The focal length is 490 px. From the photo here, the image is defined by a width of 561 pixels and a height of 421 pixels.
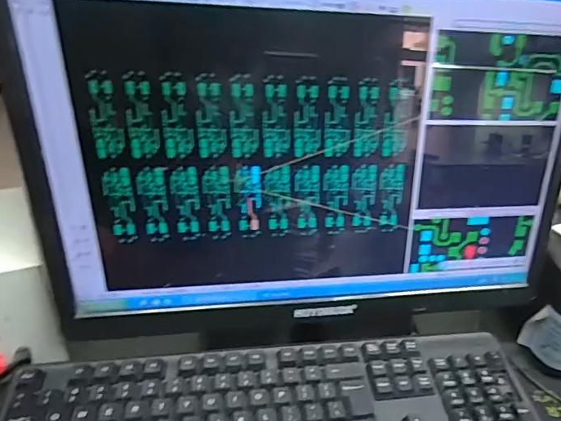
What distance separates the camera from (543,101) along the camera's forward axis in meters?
0.398

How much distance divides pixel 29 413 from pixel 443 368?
34.2 centimetres

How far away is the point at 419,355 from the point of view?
43.5 centimetres

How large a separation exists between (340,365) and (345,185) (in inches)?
6.27

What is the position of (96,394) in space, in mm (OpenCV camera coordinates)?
(-144, 149, 400)

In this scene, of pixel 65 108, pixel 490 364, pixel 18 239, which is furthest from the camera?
pixel 18 239

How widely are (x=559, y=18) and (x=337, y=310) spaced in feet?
0.986

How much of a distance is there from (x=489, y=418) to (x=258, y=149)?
0.962 ft

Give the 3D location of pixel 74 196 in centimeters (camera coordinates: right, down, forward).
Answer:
(-15.1, -0.8, 39.4)

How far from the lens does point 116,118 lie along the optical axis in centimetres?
37.6

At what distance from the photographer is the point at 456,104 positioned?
0.392 meters

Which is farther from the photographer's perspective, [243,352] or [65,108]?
[243,352]

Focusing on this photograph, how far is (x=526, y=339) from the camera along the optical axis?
1.547ft

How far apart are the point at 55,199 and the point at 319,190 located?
198 mm

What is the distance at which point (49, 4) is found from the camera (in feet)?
1.142

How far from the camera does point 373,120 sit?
0.390 metres

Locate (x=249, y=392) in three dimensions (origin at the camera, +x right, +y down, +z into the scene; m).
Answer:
(-0.024, 0.152, 0.399)

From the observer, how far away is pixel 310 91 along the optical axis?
37.8cm

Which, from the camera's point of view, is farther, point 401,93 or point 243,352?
point 243,352

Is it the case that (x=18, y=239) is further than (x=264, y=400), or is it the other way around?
(x=18, y=239)

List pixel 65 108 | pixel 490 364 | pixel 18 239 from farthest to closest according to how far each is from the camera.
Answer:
pixel 18 239 > pixel 490 364 > pixel 65 108

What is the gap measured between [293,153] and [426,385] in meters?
0.231

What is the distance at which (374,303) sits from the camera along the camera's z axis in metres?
0.562
